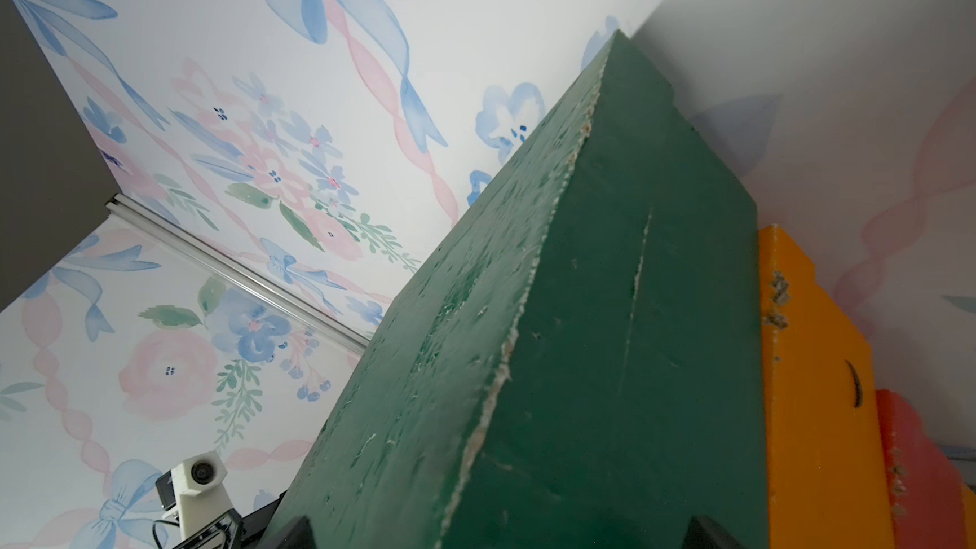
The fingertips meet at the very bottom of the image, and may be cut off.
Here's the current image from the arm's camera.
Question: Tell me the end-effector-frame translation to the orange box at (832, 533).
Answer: 132mm right, 54mm down and 42mm forward

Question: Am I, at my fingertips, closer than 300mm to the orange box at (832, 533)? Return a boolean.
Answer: true

